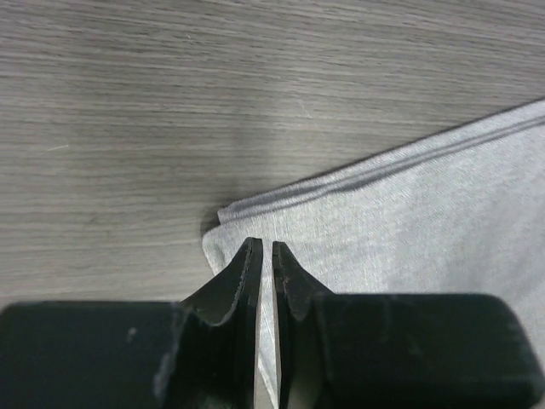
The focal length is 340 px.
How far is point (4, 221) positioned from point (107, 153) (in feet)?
0.185

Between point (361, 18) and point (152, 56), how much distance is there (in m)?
0.096

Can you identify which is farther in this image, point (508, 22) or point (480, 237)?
point (480, 237)

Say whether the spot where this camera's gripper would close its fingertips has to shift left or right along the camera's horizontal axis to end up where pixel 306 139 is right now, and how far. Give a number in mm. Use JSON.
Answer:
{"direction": "right", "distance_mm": 20}

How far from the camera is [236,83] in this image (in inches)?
5.96

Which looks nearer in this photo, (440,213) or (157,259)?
(157,259)

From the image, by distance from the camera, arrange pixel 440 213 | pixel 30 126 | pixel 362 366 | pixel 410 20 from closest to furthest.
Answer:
pixel 362 366 → pixel 30 126 → pixel 410 20 → pixel 440 213

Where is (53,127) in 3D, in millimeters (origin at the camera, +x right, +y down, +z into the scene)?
(-93, -33, 140)

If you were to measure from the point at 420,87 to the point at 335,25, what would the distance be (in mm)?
58

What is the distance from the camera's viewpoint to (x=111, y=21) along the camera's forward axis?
0.428ft

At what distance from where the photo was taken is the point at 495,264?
246 mm

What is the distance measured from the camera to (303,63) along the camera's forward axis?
155 mm

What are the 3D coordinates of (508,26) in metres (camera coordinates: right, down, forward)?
(0.123, -0.094, 0.173)

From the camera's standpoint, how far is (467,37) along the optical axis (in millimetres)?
170

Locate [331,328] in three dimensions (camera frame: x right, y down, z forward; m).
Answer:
(0.006, 0.012, 0.033)

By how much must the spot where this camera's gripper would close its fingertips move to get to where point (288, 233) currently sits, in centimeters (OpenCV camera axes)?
(1.2, -0.3, 3.9)

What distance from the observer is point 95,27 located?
5.11 inches

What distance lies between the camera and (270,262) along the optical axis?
0.634 ft

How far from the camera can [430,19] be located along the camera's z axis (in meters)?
0.162

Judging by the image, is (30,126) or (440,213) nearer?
(30,126)

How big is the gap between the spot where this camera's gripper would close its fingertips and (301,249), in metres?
0.050

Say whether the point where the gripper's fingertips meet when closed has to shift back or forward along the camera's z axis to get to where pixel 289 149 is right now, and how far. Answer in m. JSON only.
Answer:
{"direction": "forward", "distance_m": 0.021}

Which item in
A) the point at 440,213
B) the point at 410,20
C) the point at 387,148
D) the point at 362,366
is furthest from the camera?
the point at 440,213

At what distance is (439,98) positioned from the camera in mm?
180

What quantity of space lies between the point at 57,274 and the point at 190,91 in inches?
4.46

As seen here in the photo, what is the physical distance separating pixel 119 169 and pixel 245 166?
59mm

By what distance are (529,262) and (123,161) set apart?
29.3 centimetres
